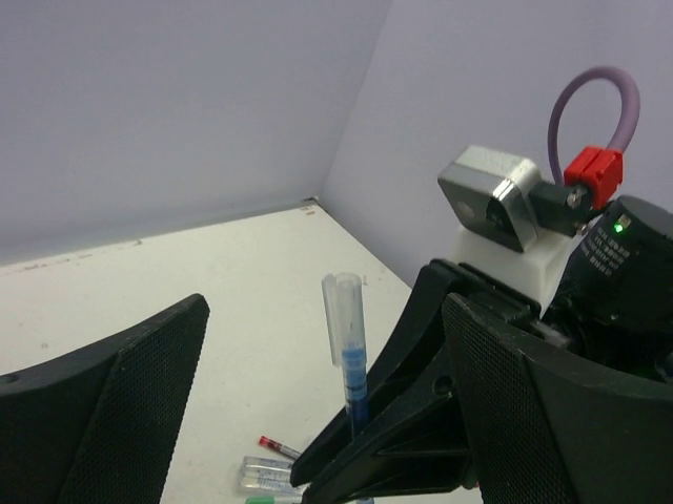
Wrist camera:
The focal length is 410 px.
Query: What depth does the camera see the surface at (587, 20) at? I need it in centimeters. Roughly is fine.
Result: 62
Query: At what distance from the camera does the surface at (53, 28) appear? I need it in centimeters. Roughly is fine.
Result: 48
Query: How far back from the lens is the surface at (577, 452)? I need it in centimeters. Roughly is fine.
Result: 7
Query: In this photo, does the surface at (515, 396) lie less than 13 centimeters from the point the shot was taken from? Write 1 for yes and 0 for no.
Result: 1
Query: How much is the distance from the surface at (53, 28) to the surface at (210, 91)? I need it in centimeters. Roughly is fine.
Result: 23
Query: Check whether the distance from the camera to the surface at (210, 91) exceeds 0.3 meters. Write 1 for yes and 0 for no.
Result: 1
